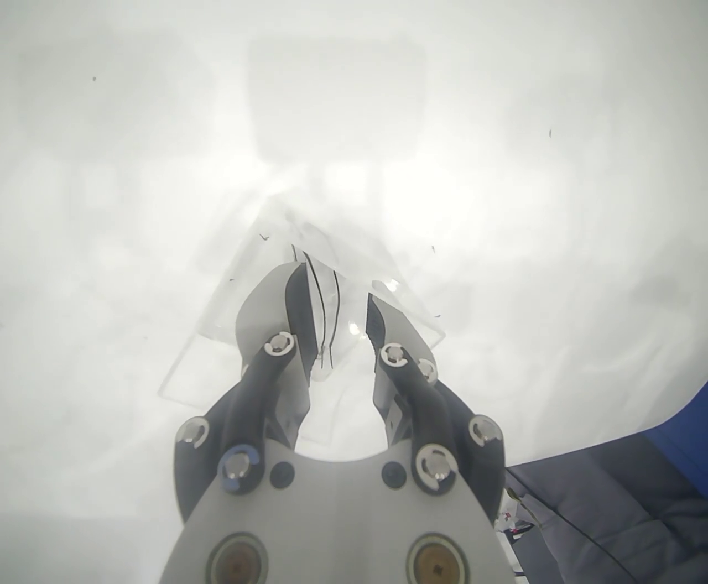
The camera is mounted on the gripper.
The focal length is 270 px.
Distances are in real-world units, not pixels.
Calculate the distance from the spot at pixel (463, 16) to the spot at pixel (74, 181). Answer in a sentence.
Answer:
They're about 7 inches apart.
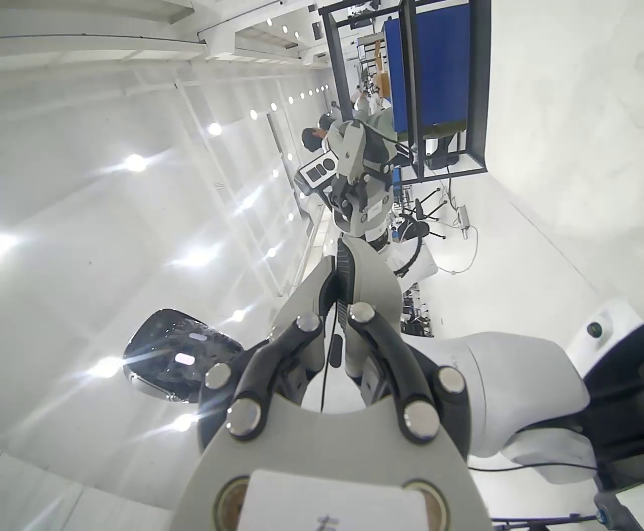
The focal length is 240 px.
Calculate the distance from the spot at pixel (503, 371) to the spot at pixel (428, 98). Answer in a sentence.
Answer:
They're about 63 inches apart.
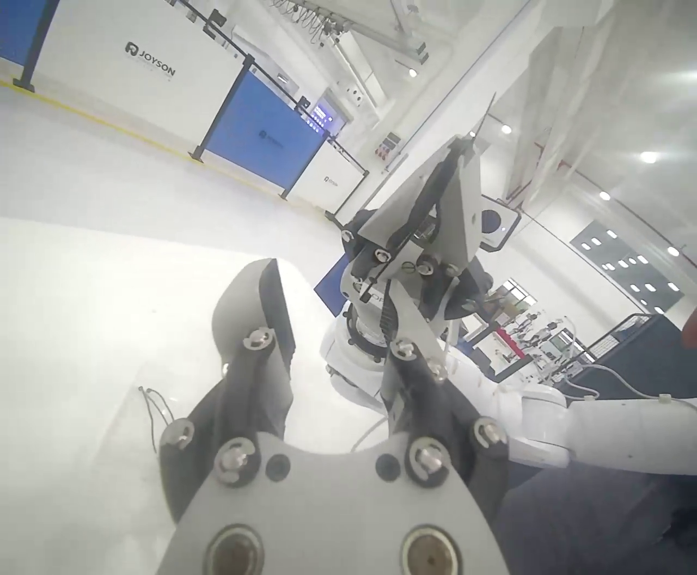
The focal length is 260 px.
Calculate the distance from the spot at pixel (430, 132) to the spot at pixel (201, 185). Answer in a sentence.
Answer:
They're about 152 inches apart.
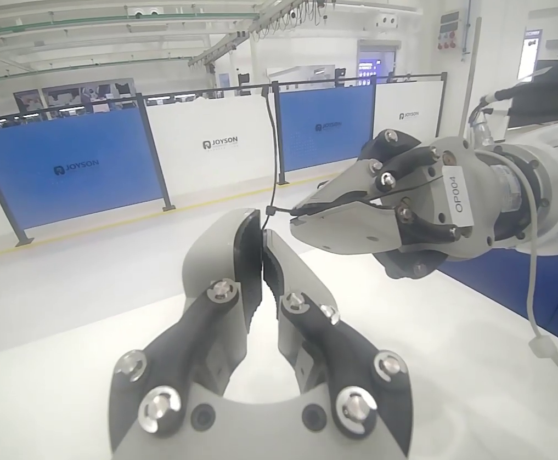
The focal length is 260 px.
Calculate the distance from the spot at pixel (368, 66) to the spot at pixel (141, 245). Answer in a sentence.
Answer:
They're about 196 inches apart.
